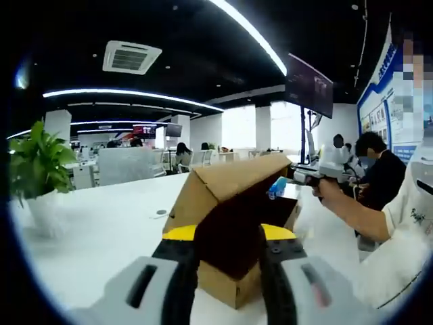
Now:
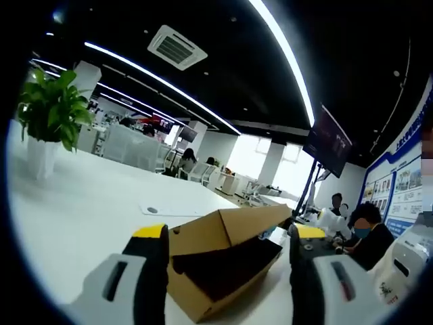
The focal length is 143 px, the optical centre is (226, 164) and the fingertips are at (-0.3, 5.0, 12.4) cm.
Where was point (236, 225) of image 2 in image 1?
[218, 180]
